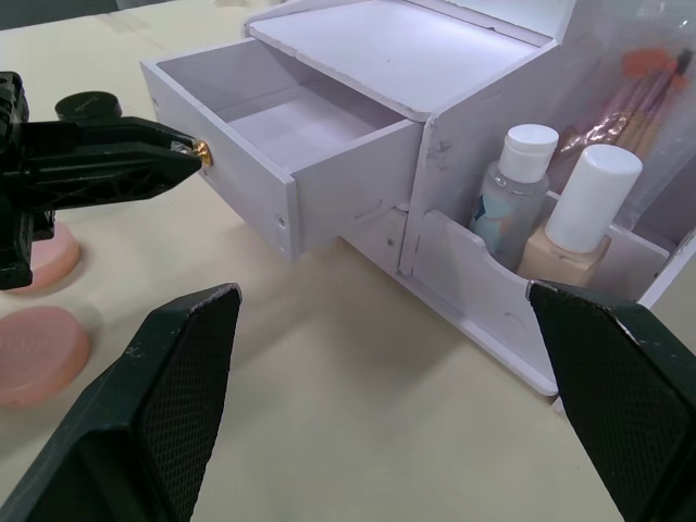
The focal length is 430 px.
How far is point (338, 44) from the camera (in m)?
0.27
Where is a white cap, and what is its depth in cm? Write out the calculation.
Position in the image: (605, 174)
Edges: (568, 249), (619, 148)
Apparent size = sqrt((619 - 568)^2 + (249 - 148)^2) = 113 px
Physical size: about 4.9 cm
Distance = focal length * physical size / apparent size = 430 * 4.9 / 113 = 18.6 cm
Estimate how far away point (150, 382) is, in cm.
6.0
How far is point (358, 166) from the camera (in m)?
0.19
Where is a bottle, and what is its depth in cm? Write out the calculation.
Position in the image: (516, 182)
Edges: (483, 183), (542, 203)
Apparent size = sqrt((542 - 483)^2 + (203 - 183)^2) = 62 px
Physical size: about 3.1 cm
Distance = focal length * physical size / apparent size = 430 * 3.1 / 62 = 21.5 cm
